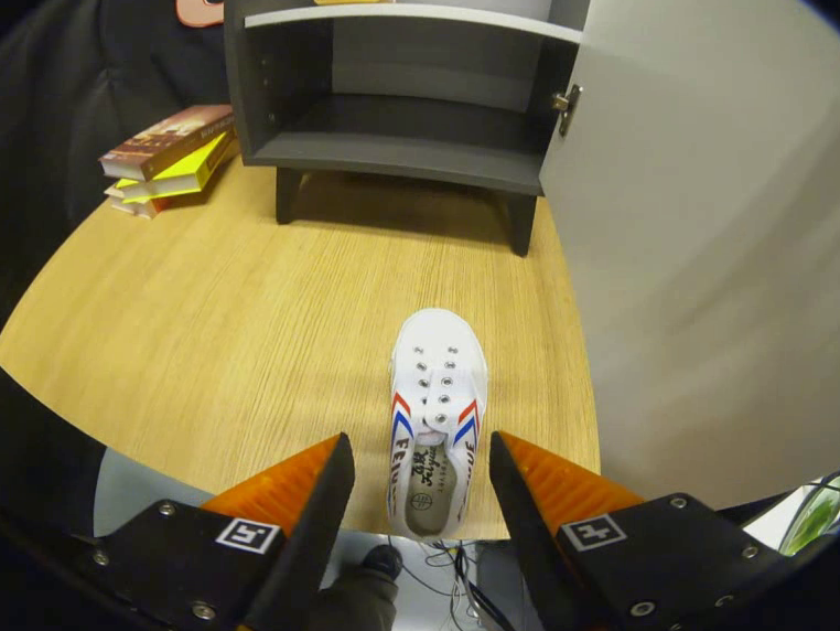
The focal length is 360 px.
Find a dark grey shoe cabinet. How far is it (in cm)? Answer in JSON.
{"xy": [404, 50], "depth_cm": 47.2}
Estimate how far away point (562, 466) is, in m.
0.11
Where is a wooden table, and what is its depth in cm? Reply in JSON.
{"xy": [205, 325], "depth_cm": 34.1}
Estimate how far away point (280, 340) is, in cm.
34.1
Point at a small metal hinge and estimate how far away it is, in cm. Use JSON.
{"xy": [567, 105], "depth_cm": 26.6}
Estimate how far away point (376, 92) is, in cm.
55.0
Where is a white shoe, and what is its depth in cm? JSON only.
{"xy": [437, 403], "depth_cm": 26.2}
